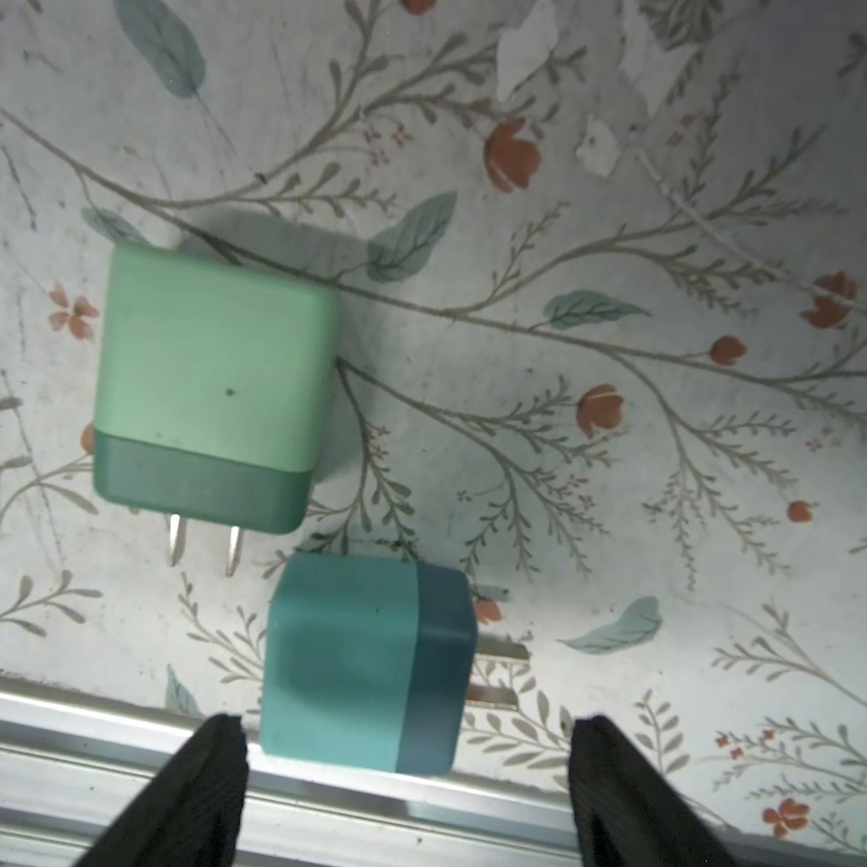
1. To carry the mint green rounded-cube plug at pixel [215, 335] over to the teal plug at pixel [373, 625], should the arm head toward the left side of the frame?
No.
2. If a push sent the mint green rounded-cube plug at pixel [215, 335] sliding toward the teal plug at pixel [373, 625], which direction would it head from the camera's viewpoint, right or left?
Right.
